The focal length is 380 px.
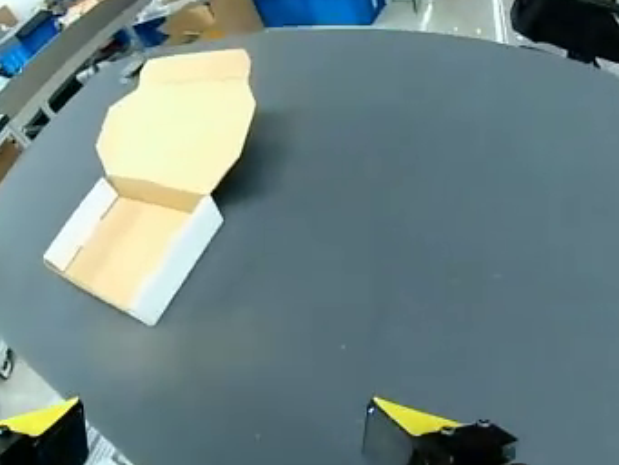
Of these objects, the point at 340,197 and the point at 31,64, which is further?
the point at 31,64

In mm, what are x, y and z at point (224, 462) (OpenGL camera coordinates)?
(-61, -180, -256)

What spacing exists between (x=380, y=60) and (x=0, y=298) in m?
0.683

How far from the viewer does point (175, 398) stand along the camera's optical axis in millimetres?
297

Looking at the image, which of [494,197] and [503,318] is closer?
[503,318]

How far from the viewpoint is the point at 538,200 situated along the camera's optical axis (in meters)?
0.332

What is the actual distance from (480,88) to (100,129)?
65.1 centimetres

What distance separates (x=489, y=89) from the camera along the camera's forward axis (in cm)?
44.1

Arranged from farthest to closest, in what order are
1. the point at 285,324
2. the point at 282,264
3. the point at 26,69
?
the point at 26,69 → the point at 282,264 → the point at 285,324

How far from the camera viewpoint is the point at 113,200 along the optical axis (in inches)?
19.03

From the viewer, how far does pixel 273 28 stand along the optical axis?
246.3 centimetres

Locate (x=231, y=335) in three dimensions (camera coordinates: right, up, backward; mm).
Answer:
(-68, -91, -324)

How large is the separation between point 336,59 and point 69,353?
55.3 centimetres

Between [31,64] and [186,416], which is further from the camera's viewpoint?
[31,64]

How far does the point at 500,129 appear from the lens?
396 mm

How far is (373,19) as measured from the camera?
2.165 metres

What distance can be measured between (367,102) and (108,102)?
56.2 cm

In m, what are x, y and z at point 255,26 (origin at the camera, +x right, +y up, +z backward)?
(-0.307, 1.444, -2.377)

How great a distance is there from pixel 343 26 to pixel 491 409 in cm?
249.1

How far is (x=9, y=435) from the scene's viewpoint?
56 millimetres

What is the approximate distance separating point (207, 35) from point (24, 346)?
2202 millimetres

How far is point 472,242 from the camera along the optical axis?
324 mm

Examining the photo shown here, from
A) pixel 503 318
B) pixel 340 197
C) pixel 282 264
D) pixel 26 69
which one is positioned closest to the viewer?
pixel 503 318
